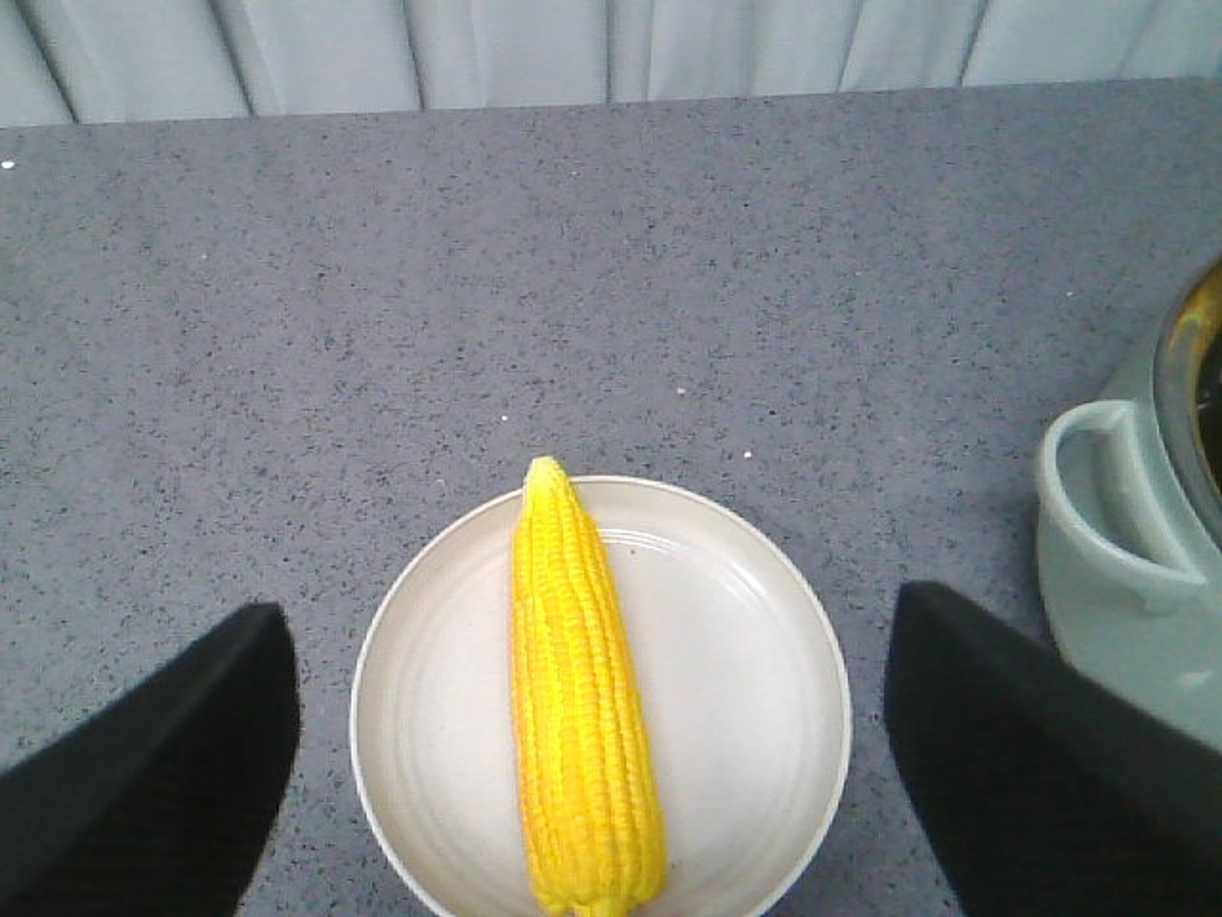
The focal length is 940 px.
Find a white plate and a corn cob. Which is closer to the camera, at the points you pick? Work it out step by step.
White plate: at (736, 654), depth ≈ 40.2 cm
Corn cob: at (587, 797), depth ≈ 33.2 cm
Compare the depths: 33.2 < 40.2
Answer: corn cob
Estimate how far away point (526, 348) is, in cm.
52.1
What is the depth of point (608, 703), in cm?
35.1
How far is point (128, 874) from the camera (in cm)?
7.8
